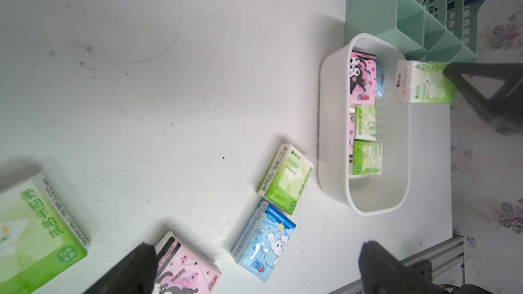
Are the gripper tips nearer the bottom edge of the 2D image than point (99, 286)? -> No.
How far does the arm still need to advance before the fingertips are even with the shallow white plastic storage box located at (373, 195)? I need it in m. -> About 0.230 m.
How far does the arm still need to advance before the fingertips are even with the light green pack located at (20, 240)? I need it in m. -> About 0.045 m.
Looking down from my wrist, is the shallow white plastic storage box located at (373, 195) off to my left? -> No.
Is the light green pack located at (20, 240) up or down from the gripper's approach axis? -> Down.
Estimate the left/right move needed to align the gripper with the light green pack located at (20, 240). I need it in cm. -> Left by 17.5 cm.
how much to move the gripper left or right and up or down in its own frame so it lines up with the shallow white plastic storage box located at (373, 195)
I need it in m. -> Right by 0.202 m / down by 0.180 m.
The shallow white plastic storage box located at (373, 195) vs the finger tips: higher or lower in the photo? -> Higher.
